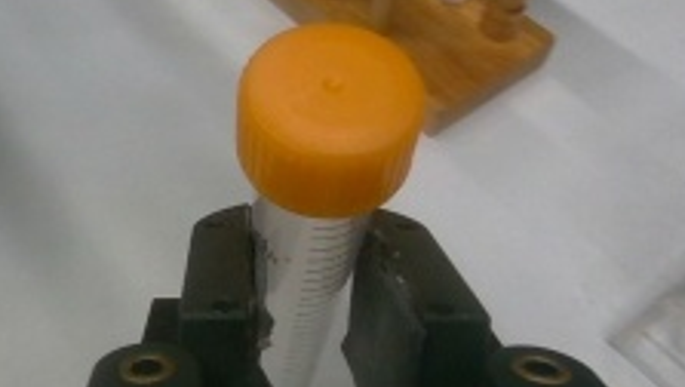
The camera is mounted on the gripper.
the orange-capped tube depth from viewpoint: 7cm.
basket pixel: Basket not visible.
3D distance between the surface at column 253, row 152 and the surface at column 526, row 109: 22cm.
